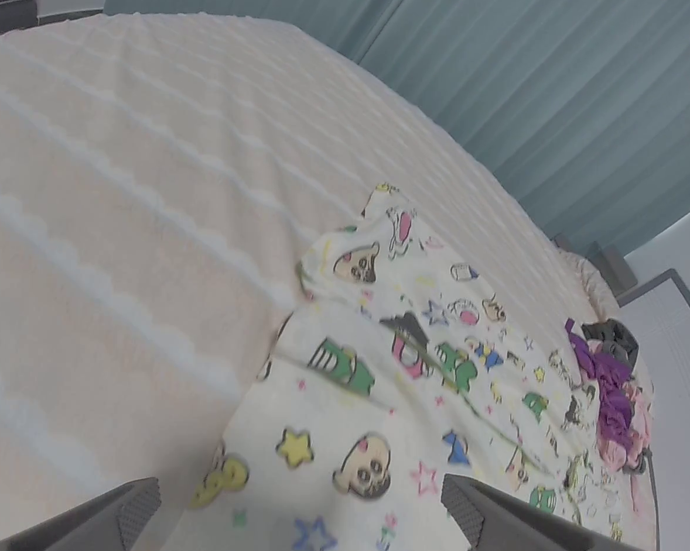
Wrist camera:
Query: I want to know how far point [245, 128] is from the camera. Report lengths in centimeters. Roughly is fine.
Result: It's about 31 centimeters away.
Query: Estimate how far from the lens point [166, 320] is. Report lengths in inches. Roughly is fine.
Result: It's roughly 6 inches from the lens.
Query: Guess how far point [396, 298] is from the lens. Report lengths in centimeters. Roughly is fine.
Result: I'd estimate 27 centimeters.
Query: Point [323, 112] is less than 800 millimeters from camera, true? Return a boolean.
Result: True
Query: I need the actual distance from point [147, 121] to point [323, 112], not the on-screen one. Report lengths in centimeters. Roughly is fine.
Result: ~30 centimeters
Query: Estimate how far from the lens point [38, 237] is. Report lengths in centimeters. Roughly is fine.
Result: About 12 centimeters.
